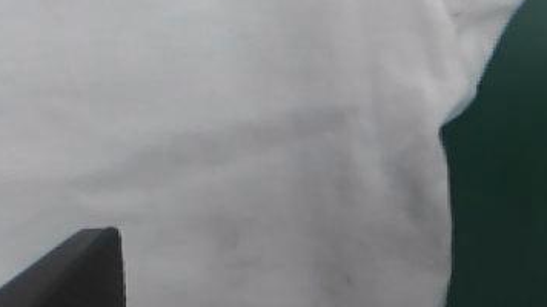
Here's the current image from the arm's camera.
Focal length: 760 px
Q: Which way should you move, and how far in each direction, so you point directly at the T-shirt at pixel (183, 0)?
A: Go 3.2 cm to the left and 3.5 cm up.
Q: The T-shirt is how far from the camera?
A: It's roughly 15.4 cm from the lens.
